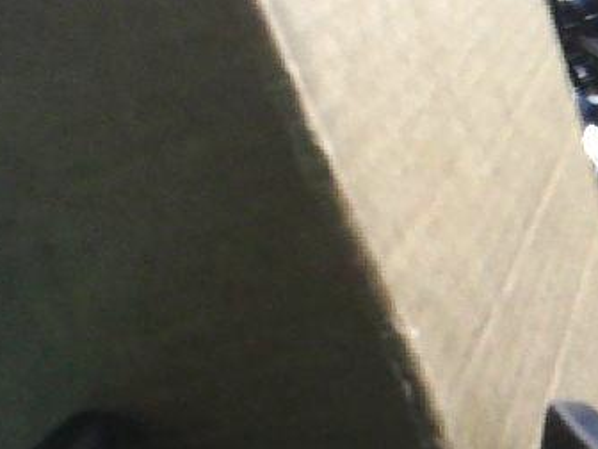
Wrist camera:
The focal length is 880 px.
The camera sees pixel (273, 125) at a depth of 9.0cm.
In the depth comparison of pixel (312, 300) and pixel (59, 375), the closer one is pixel (312, 300).
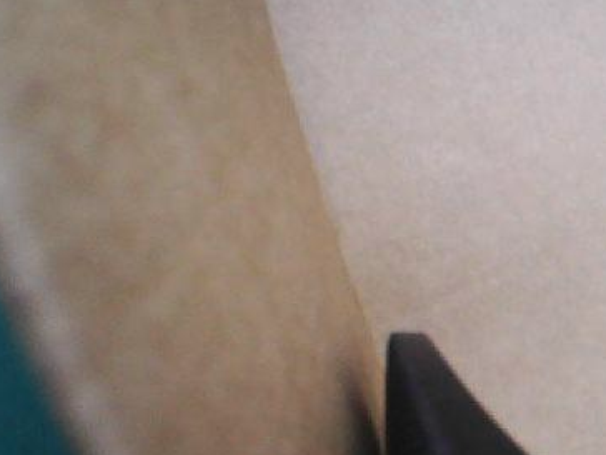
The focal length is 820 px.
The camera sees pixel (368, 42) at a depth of 15.0cm.
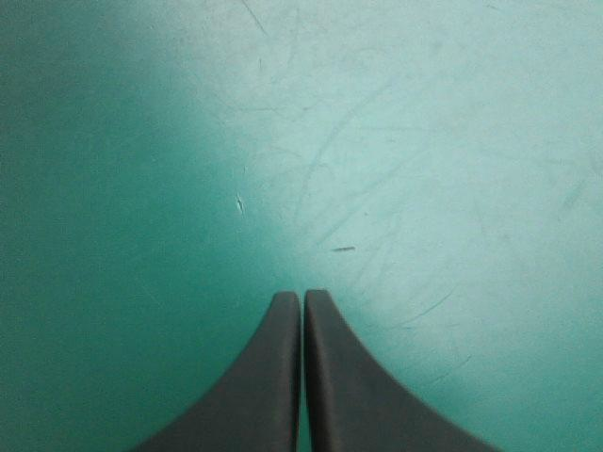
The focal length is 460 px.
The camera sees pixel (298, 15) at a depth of 23.4cm.
